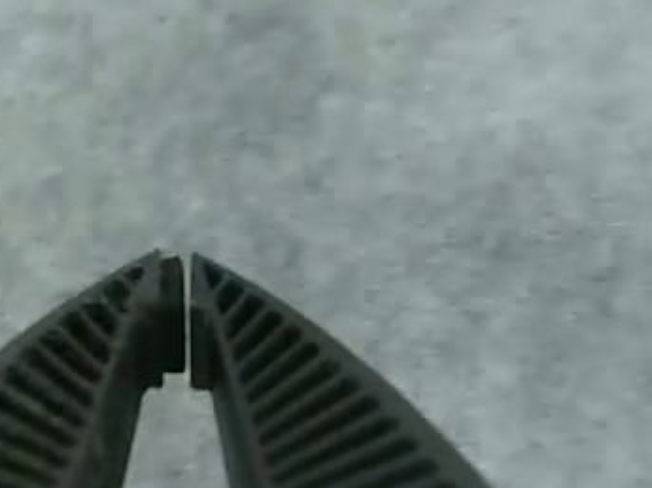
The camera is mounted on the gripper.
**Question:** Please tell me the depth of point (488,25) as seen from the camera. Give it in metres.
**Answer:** Estimated at 0.195 m.

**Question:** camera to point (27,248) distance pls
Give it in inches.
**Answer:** Looks like 7.3 in.

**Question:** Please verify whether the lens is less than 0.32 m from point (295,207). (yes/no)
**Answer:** Yes

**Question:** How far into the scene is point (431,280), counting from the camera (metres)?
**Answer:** It's roughly 0.187 m from the lens.

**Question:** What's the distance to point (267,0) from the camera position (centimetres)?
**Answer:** About 19.5 cm.

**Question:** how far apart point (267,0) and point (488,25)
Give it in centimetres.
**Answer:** roughly 5.0 cm

